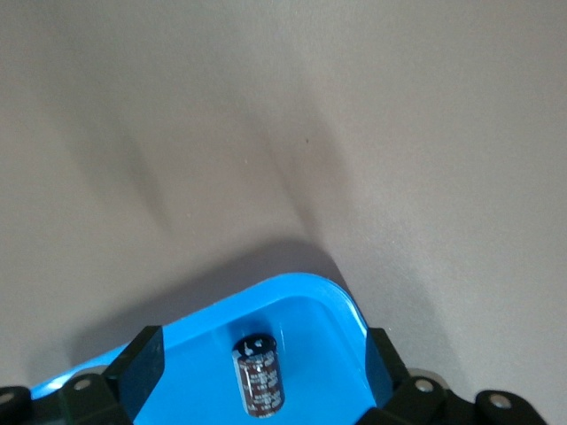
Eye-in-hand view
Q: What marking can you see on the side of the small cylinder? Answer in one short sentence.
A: It has rows of small, light-coloured printing on a dark background.
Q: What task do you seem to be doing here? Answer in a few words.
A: Handling a small item and a container
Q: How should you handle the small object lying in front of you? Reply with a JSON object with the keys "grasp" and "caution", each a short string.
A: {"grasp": "Close the fingers gently across its curved sides", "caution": "It is round and may roll, so don't squeeze it hard or nudge it"}
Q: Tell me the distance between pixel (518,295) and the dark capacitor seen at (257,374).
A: Best guess: 17.8 cm.
